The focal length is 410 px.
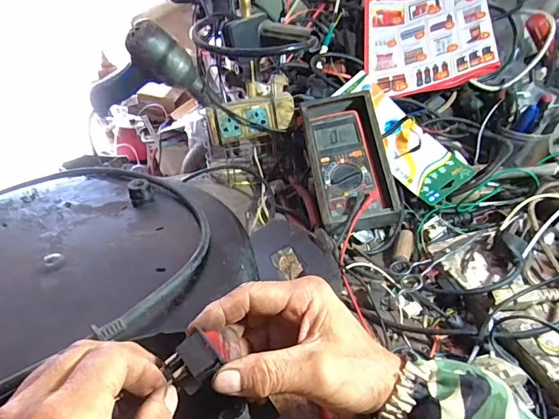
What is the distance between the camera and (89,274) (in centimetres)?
35.5

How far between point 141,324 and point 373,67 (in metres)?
0.631

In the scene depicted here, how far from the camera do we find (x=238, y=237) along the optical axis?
0.400 meters

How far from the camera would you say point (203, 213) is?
420 mm

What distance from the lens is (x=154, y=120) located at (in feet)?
7.340

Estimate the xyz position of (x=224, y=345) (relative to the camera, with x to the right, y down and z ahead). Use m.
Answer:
(-0.034, 0.085, 0.256)

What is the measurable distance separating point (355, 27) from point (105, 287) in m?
0.762

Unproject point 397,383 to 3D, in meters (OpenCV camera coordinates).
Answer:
(0.075, 0.111, 0.255)

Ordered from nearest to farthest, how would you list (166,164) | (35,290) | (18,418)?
(18,418), (35,290), (166,164)

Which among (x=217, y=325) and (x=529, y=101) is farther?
(x=529, y=101)

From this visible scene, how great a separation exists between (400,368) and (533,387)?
0.650 feet

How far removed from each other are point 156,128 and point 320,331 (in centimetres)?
204.8

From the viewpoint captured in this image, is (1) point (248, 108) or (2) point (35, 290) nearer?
(2) point (35, 290)

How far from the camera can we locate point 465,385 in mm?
252

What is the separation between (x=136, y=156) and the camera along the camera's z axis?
2370 mm

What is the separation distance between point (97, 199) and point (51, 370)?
0.275m

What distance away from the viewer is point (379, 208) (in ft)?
1.839

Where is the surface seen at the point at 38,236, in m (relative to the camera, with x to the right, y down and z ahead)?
(-0.229, 0.026, 0.403)

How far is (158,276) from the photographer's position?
0.354 meters

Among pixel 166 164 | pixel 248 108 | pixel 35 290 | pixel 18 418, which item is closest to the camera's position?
pixel 18 418

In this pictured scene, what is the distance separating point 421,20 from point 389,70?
131 millimetres

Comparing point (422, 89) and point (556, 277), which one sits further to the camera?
point (422, 89)

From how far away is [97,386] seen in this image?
19.1cm
